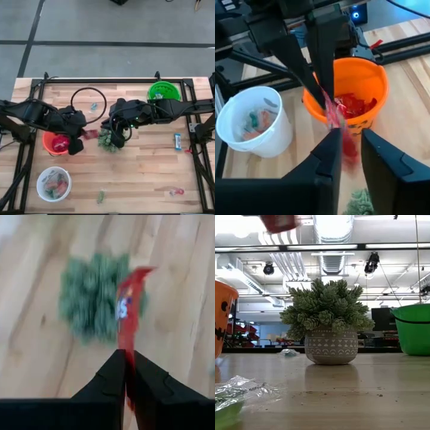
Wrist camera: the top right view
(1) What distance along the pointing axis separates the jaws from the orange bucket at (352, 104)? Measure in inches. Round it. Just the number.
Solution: 13
